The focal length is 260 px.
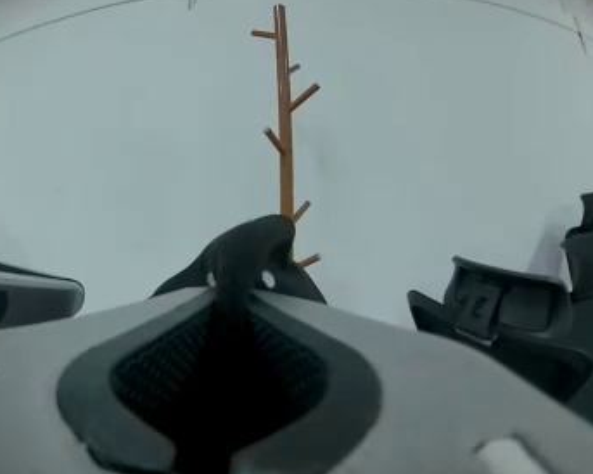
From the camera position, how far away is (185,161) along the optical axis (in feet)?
2.927

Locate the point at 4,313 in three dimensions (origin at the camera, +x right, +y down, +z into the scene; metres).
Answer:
(-0.153, 0.059, 0.094)

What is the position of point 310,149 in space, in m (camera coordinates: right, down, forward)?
(0.059, -0.313, 0.934)

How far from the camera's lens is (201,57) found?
81.1 centimetres

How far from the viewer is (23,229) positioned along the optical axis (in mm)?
860

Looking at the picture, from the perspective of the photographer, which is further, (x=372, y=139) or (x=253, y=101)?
(x=372, y=139)

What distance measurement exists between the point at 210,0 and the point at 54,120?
0.925 meters

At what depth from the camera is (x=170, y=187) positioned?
2.969 feet

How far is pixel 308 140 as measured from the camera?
927 mm

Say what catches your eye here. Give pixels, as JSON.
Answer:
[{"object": "black cap", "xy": [253, 253]}]

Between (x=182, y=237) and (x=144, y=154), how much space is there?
366mm

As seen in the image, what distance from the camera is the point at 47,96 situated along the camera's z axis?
741 mm

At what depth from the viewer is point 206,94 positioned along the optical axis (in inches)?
33.35

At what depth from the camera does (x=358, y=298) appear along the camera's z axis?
1057mm

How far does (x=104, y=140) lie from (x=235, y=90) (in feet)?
1.974

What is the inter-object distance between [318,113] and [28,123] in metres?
1.388

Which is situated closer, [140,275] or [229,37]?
[229,37]
